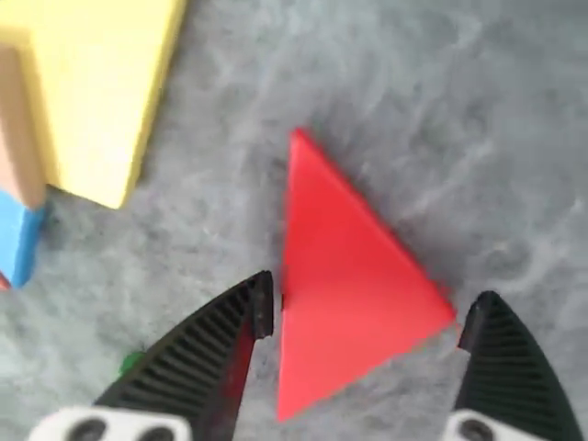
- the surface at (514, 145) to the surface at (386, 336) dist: 6.1 cm
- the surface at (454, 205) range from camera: 11.0 cm
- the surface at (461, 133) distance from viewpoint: 10.2 cm
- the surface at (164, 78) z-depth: 9.8 cm
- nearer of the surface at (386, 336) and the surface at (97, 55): The surface at (97, 55)
